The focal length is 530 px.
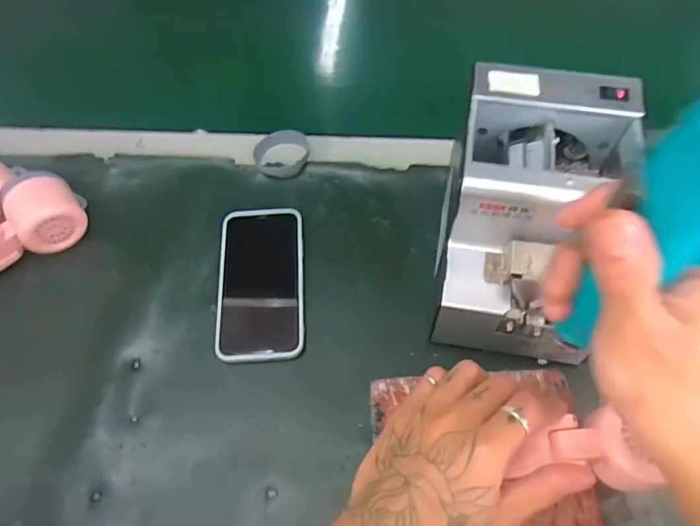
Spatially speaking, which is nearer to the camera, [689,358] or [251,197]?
[689,358]

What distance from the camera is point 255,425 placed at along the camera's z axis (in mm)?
427

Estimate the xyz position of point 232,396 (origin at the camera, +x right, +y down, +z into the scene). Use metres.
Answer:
(-0.095, 0.109, 0.432)

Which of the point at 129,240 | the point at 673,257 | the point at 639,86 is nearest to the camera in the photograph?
the point at 673,257

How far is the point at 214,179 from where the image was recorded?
0.537 metres

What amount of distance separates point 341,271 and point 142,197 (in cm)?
21.2

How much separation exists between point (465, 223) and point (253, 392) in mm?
217

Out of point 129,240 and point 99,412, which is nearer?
point 99,412

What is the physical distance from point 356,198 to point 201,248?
0.155 metres

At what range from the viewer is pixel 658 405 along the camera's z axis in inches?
9.40

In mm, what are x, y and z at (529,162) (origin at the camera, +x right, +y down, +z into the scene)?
(131, -73, 389)

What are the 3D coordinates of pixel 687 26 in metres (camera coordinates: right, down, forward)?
(0.467, -0.326, 0.734)

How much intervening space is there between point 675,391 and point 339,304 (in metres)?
0.285

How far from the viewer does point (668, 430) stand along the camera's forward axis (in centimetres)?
24.2

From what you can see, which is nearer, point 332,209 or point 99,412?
point 99,412

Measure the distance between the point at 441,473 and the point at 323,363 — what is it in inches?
6.54

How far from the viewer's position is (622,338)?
9.28 inches

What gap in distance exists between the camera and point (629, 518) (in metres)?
0.379

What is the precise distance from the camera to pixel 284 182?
20.91 inches

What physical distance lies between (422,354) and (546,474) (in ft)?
0.484

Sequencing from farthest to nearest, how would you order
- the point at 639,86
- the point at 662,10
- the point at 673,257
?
the point at 662,10 > the point at 639,86 > the point at 673,257

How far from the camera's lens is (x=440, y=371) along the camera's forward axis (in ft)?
1.208

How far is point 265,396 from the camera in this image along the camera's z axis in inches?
17.08
